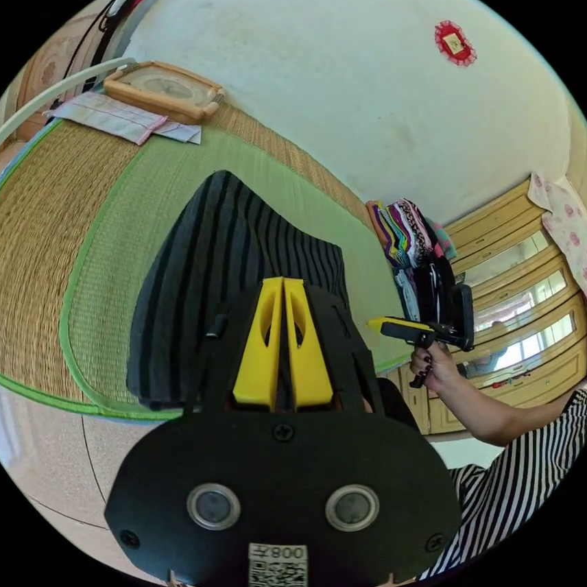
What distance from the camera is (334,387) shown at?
67mm

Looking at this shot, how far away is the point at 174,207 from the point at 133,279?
16.3 cm

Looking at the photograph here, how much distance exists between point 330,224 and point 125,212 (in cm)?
66.7

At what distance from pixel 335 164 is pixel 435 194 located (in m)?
0.896

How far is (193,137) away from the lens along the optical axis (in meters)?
0.370

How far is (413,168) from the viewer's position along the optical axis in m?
0.946

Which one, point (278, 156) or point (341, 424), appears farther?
point (278, 156)

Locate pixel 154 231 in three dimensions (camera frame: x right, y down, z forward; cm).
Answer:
(-22.9, -10.2, 25.8)

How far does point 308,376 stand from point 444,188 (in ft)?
5.733

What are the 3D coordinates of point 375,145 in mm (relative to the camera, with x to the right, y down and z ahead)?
(459, -799, 814)

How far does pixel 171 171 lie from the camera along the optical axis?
0.307 m

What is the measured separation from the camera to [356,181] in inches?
42.03

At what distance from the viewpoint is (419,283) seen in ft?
3.232

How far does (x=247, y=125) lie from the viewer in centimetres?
58.1

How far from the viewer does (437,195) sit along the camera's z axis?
3.803ft

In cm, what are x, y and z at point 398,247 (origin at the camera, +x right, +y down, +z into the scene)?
(65.4, -28.4, 108.4)

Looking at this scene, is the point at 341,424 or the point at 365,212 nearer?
the point at 341,424

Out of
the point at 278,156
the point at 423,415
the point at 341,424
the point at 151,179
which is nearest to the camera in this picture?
the point at 341,424

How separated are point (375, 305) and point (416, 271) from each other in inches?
20.05

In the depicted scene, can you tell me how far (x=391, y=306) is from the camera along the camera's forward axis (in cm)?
90.0

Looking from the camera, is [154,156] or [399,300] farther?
[399,300]

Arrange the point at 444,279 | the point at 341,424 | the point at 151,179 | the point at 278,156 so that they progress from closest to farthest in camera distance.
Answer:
the point at 341,424
the point at 151,179
the point at 278,156
the point at 444,279

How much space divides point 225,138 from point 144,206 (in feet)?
1.334
